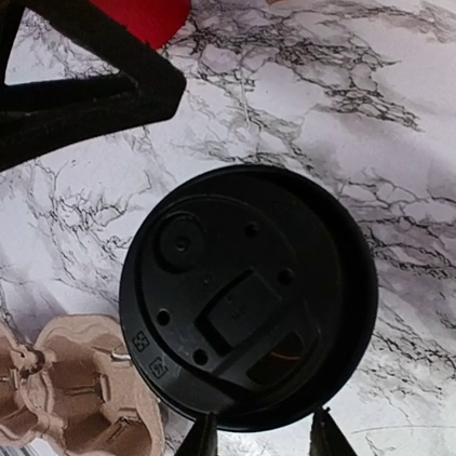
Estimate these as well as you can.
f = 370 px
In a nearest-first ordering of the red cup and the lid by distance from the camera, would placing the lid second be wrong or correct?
Wrong
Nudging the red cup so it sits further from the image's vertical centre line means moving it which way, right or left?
Left
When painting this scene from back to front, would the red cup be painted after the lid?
No
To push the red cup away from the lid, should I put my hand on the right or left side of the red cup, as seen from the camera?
Right
